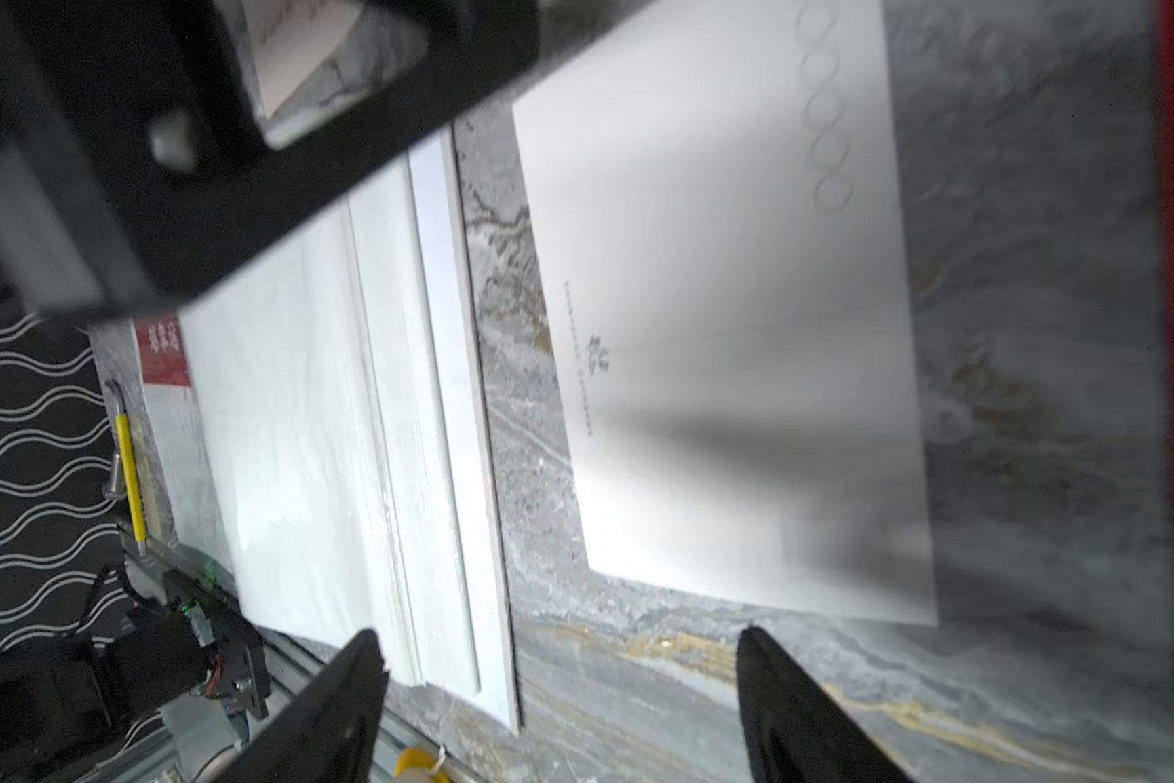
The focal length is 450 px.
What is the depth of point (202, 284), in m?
0.068
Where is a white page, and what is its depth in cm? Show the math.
Pixel: (707, 142)
Edges: (552, 334), (908, 301)
Size in the image = sqrt((908 - 552)^2 + (334 - 301)^2) = 358 px
True size ≈ 9.3 cm
Depth = focal length * true size / size in the image = 450 * 9.3 / 358 = 11.7 cm
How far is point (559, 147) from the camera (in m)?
0.137
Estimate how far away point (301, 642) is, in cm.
31.7
